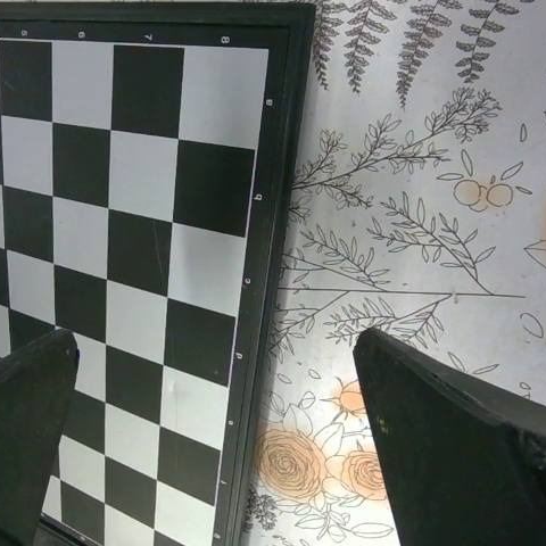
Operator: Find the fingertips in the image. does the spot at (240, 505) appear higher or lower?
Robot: lower
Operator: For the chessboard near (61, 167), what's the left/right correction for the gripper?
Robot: left 7.6 cm
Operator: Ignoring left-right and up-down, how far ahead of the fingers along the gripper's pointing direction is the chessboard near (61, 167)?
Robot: 11.3 cm
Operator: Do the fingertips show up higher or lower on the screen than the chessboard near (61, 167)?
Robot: lower
